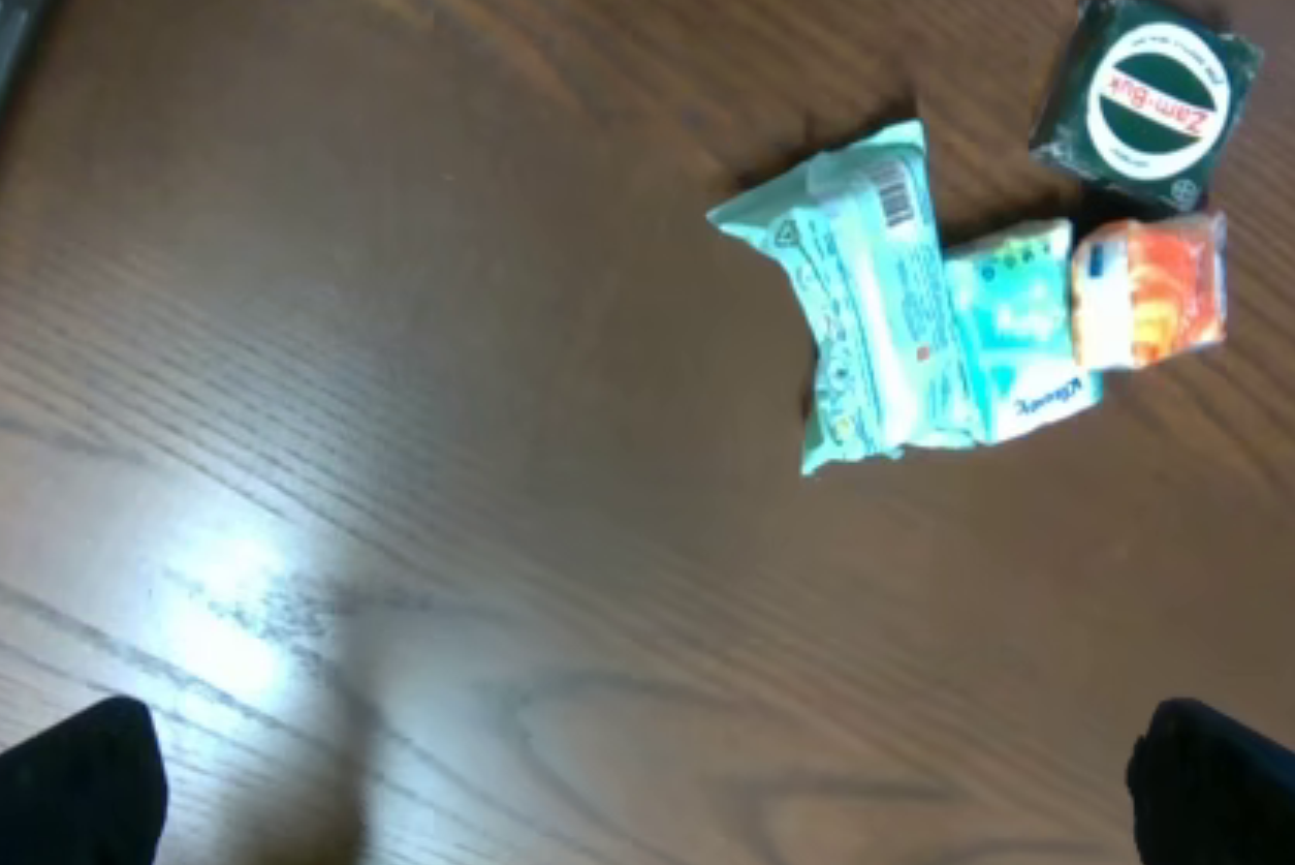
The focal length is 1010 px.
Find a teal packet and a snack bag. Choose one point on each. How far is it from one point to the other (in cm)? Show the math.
Teal packet: pixel (834, 218), depth ≈ 34.5 cm
Snack bag: pixel (1150, 311), depth ≈ 36.0 cm
Offset in the image plane ≈ 12.1 cm
Depth offset = 36.0 - 34.5 = 1.5 cm
Total distance = √(offset in the image plane² + depth offset²) = √(12.1² + 1.5²) = 12.2 cm
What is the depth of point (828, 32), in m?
0.37
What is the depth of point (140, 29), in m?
0.33
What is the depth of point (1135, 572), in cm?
43.8
